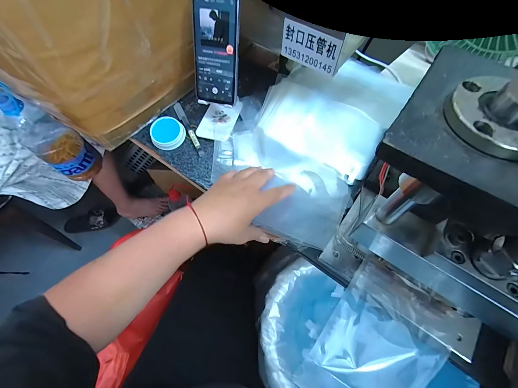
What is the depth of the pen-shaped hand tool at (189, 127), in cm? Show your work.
Opposite edges: (175, 103), (202, 156)
Actual span across the line of sight ≈ 11.7 cm
Apparent span = sqrt((202 - 175)^2 + (156 - 103)^2) = 59 px
Focal length ≈ 250 px
Depth = focal length * actual span / apparent span = 250 * 11.7 / 59 = 49.6 cm
